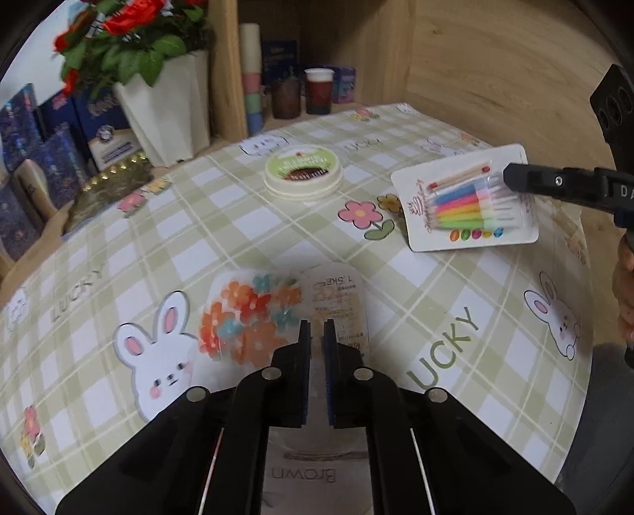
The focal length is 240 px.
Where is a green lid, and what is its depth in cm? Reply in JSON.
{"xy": [303, 172], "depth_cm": 23.3}
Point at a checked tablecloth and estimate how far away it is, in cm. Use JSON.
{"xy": [198, 222], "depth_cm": 21.6}
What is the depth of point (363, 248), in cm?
19.7
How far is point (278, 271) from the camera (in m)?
0.180
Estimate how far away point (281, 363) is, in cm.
9.0
